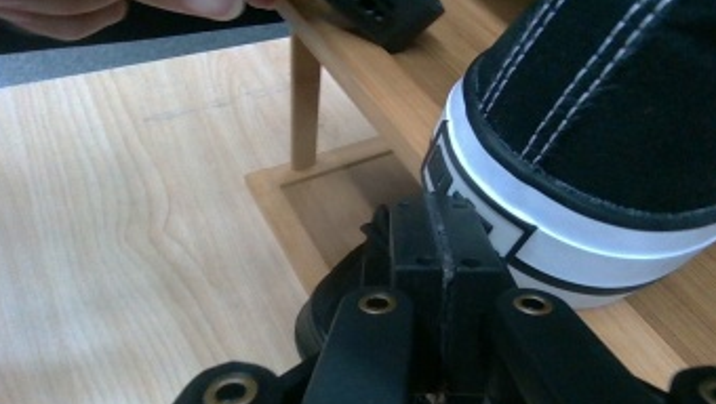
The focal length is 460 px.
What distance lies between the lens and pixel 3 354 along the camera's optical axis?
0.27m

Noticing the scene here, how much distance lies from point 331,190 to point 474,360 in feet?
0.95

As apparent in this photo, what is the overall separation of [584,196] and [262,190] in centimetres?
27.8

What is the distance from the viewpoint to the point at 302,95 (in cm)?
31.3

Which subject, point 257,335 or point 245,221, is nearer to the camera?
point 257,335

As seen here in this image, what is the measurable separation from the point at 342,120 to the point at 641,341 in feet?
1.15

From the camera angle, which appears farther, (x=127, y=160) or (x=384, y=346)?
(x=127, y=160)

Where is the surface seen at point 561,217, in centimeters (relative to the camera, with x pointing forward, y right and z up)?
(10.8, 5.0, -0.4)

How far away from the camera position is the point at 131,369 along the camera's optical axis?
0.27 meters

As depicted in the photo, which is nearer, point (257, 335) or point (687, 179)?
point (687, 179)

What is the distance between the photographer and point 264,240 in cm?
33.5

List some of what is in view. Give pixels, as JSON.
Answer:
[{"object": "black sneaker", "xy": [655, 108]}]

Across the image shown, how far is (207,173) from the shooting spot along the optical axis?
368mm

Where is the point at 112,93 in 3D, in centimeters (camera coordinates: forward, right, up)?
(41.4, -21.4, 9.5)

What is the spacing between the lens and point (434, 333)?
0.08m

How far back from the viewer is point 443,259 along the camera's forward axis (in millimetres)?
83

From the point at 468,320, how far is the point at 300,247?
25.2 cm

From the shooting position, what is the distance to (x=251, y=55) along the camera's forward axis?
1.558ft
